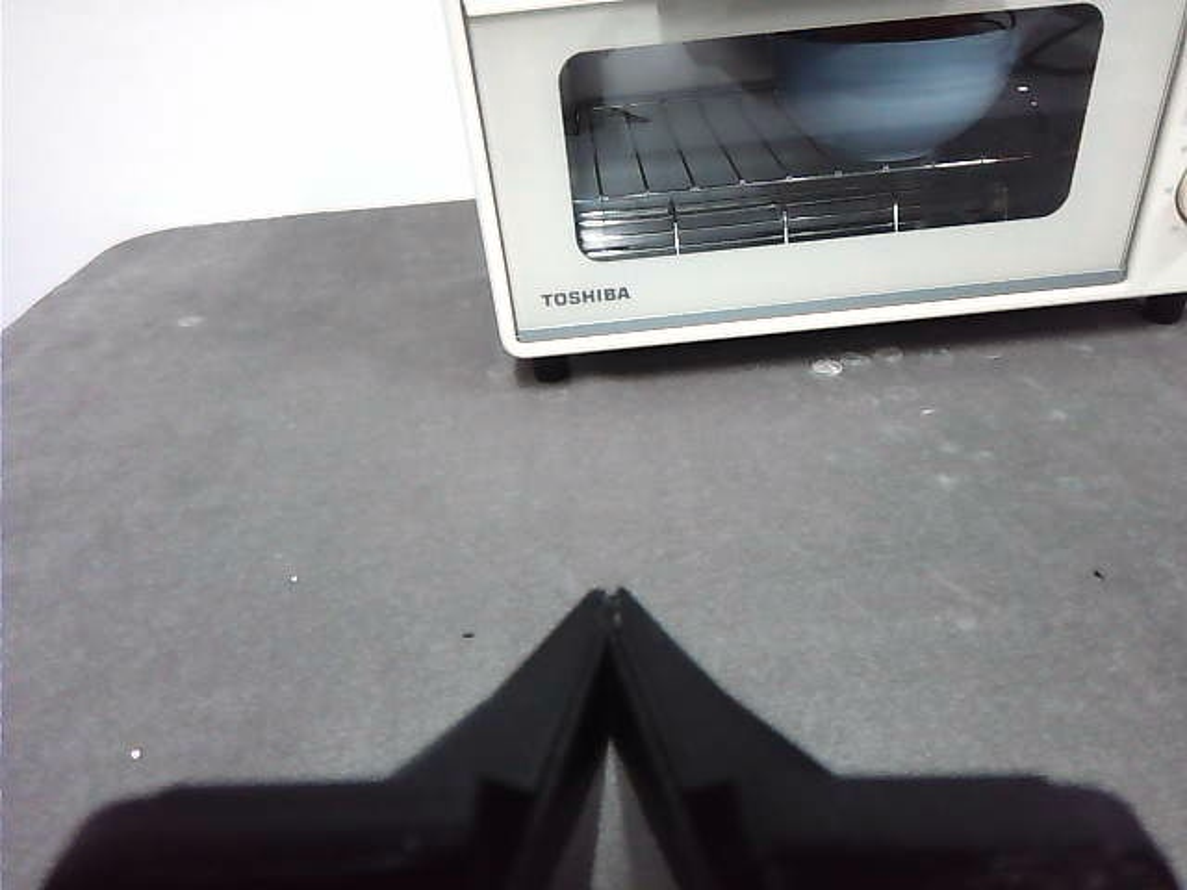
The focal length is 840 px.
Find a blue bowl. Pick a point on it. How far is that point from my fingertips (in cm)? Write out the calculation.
Where the fingertips would meet: at (607, 616), depth ≈ 13.3 cm
Blue bowl: at (876, 101), depth ≈ 36.4 cm
Forward = object depth - fingertip depth = 36.4 - 13.3 = 23.1 cm
Right of the fingertips ≈ 11.6 cm
Down from the fingertips ≈ -17.5 cm
Distance = √(forward² + right² + down²) = √(23.1² + 11.6² + (-17.5)²) = 31.2 cm
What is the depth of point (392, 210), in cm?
71.4
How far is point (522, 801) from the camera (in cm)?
6.9
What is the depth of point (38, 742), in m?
0.265
